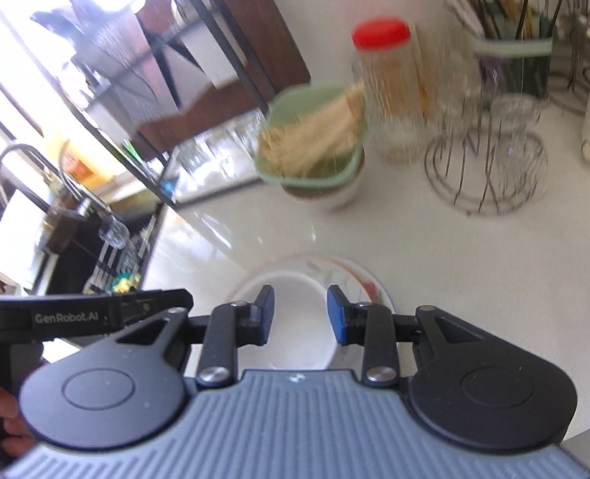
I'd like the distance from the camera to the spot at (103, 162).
71.4 centimetres
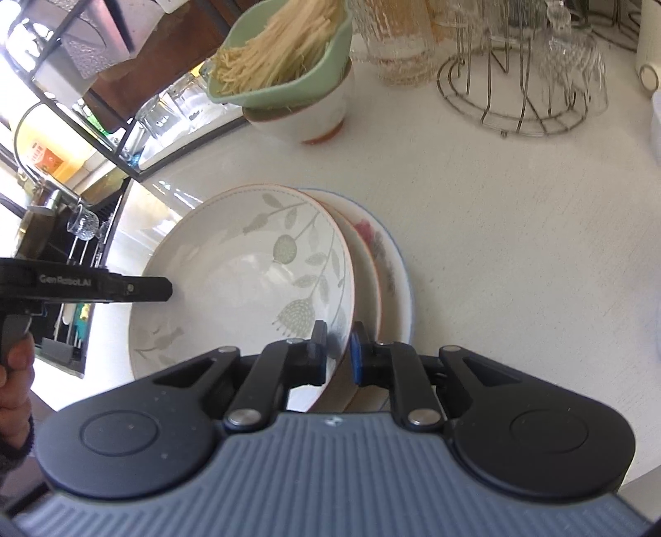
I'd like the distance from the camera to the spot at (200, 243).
20.9 centimetres
